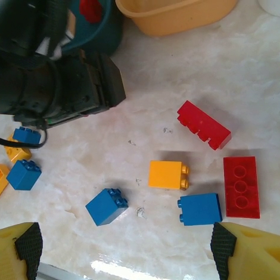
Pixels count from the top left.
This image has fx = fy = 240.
Q1. how far in front of the tool tip is the orange-yellow brick at 168,175, along the approach
Give it in inches.
A1. 6.3 in.

Q2. From the wrist camera, does the orange-yellow brick at 168,175 show up left or right of the gripper?
A2. Right.

